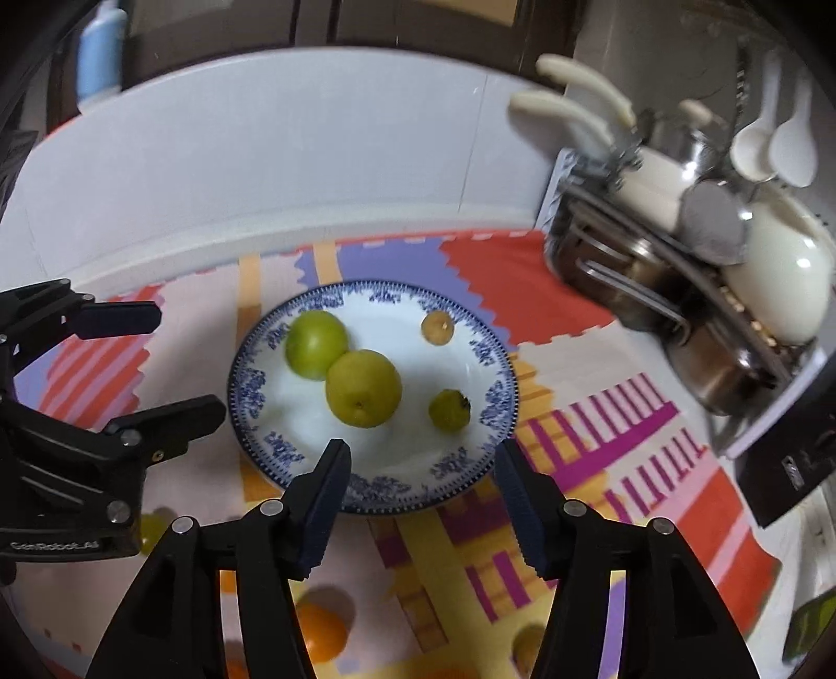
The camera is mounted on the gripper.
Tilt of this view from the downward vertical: 47 degrees
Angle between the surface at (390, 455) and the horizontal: 8 degrees
